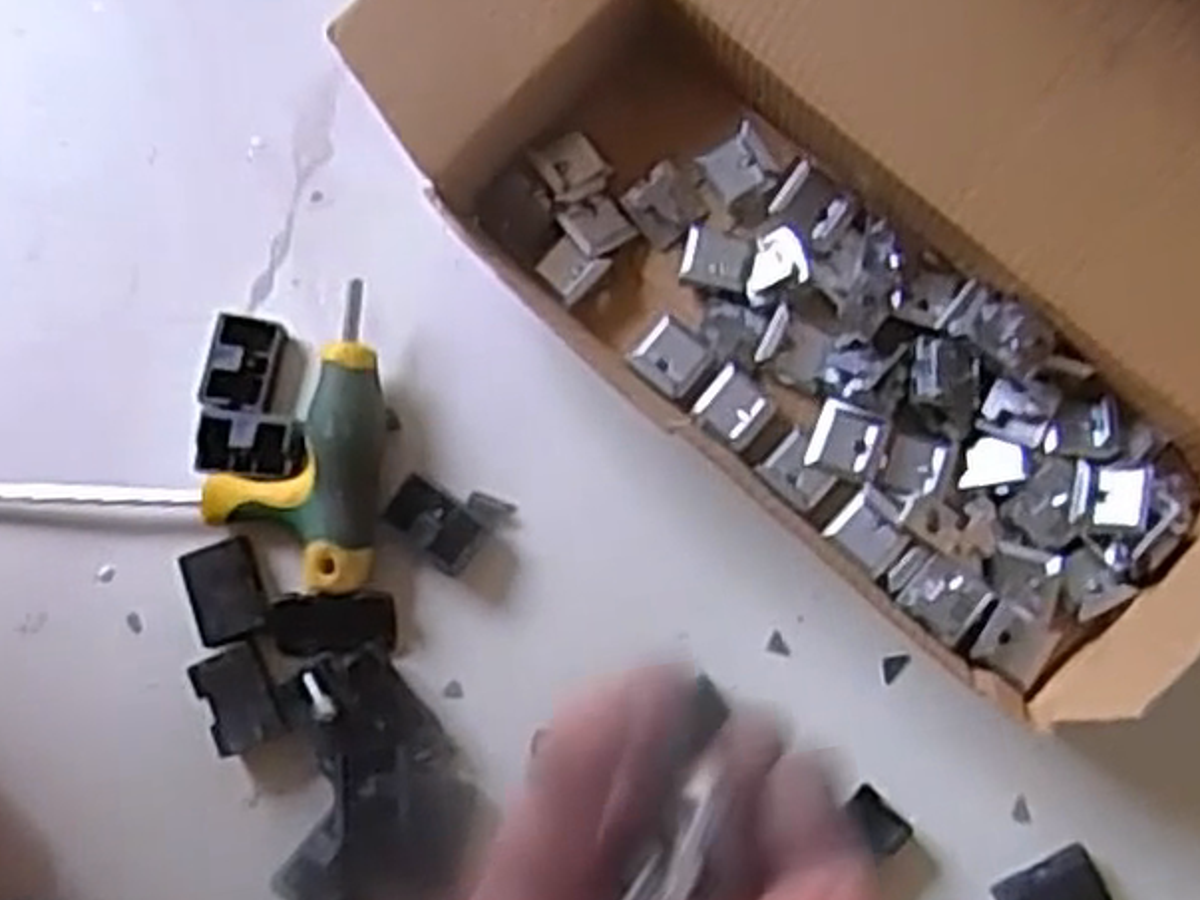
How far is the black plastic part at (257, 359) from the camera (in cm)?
39.9
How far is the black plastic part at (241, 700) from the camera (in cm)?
38.0
